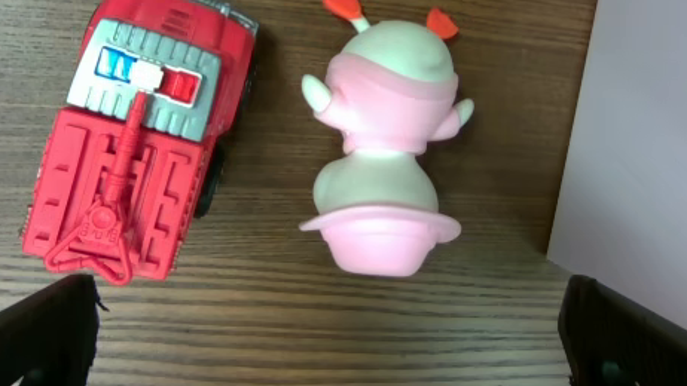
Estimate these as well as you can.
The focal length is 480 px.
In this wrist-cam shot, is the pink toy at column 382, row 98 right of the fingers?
yes
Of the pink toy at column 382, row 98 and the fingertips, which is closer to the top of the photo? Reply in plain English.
The pink toy at column 382, row 98 is closer to the top edge than the fingertips.
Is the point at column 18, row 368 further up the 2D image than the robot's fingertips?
No.
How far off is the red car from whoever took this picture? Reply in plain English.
In camera coordinates, the red car has a depth of 14 cm.
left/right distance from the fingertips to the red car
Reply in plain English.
Relative to the jaws, the side-to-side position of the red car is 6 cm left.
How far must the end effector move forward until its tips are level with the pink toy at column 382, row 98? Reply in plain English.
The fingertips would draw even with the pink toy at column 382, row 98 after a forward move of 10 cm.
